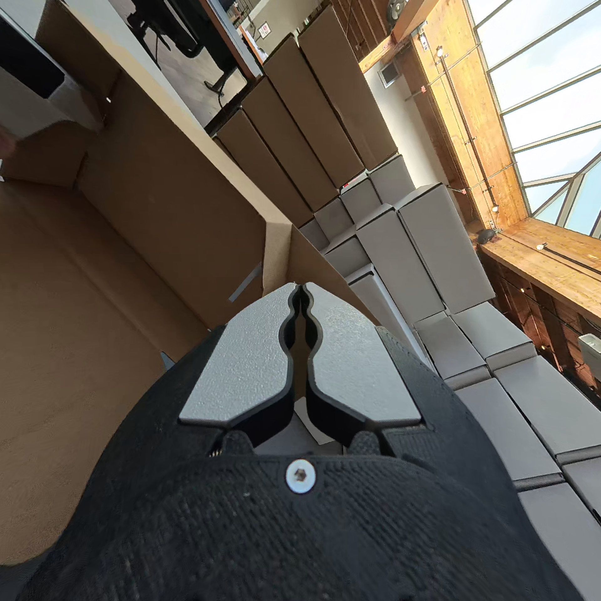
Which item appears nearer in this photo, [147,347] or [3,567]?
[3,567]

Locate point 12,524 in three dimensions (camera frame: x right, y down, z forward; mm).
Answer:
(-121, 95, 106)

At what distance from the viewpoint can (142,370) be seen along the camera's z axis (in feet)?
0.537

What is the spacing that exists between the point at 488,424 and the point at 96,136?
1.409 feet

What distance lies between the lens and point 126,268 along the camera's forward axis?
7.08 inches

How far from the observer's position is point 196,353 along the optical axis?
3.28 inches

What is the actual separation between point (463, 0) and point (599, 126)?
3185 millimetres

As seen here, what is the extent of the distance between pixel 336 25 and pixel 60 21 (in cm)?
23.6

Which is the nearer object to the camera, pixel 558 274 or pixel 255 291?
pixel 255 291

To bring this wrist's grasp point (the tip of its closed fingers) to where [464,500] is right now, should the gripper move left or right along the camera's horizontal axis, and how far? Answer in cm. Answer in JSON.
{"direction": "right", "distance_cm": 3.0}

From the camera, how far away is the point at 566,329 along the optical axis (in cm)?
483.6

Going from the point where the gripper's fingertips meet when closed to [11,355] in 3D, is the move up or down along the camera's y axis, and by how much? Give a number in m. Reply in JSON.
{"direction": "down", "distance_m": 0.036}

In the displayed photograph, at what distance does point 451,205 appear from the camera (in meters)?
0.285

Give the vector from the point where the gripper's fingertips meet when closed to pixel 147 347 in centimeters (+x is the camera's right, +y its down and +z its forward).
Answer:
(-10.2, 3.9, 2.3)

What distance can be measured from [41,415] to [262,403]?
136 millimetres

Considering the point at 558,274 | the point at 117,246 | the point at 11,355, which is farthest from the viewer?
the point at 558,274

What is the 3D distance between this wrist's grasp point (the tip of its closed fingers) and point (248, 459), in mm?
102

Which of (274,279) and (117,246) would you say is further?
(117,246)

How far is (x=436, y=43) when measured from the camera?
466.1 cm

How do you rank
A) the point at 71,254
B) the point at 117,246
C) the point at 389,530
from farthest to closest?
the point at 117,246 → the point at 71,254 → the point at 389,530

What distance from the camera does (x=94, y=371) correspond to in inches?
5.89

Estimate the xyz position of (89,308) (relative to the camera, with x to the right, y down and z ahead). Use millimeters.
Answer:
(-133, 5, 159)

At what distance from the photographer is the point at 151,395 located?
0.229 feet

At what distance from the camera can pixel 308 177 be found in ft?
1.054

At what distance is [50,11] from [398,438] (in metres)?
0.228

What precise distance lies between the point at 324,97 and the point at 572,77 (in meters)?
6.801

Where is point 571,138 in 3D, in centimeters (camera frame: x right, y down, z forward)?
(493.4, -294.8, 459.7)
